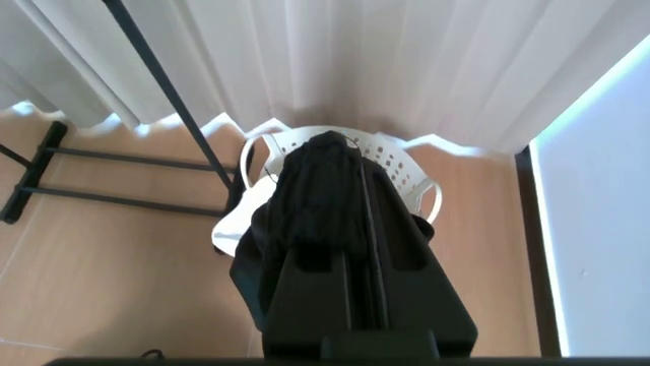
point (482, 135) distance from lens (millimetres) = 1136
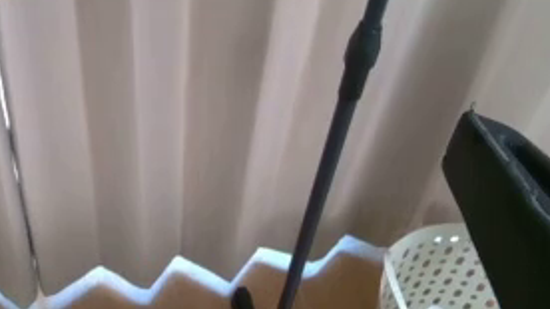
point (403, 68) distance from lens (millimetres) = 1167
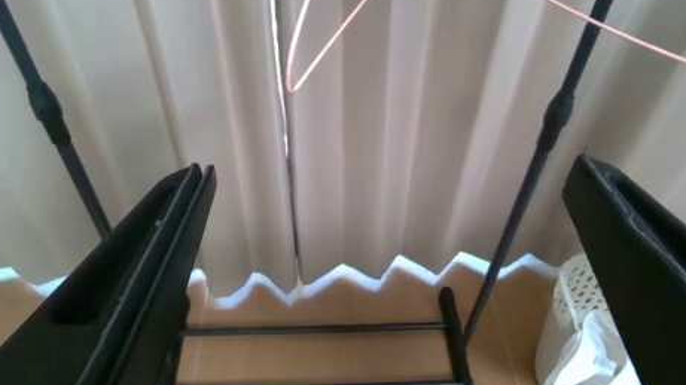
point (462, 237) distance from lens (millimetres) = 1408
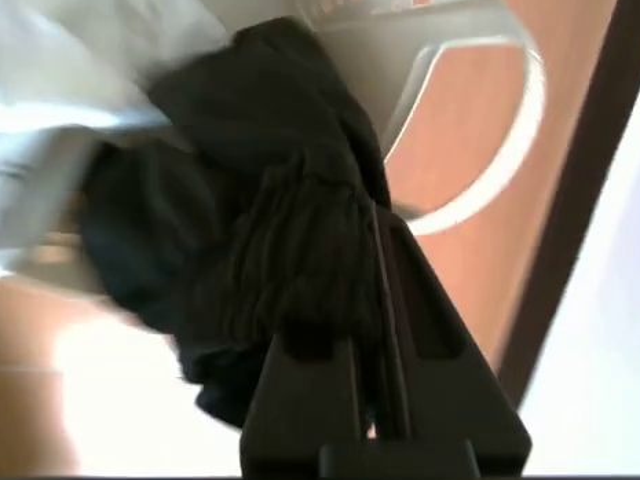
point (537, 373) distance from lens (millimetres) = 732
